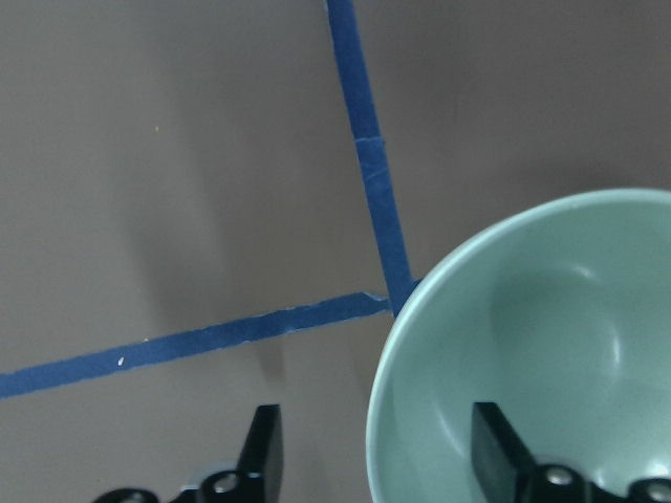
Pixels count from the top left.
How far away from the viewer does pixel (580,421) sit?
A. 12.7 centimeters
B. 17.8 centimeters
B
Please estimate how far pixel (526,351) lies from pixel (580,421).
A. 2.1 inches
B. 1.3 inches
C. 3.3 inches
B
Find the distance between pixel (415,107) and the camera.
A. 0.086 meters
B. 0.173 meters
B
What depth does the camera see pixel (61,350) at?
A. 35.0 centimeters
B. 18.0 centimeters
B
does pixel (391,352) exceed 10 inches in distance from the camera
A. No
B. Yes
A
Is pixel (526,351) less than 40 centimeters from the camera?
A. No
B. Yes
B
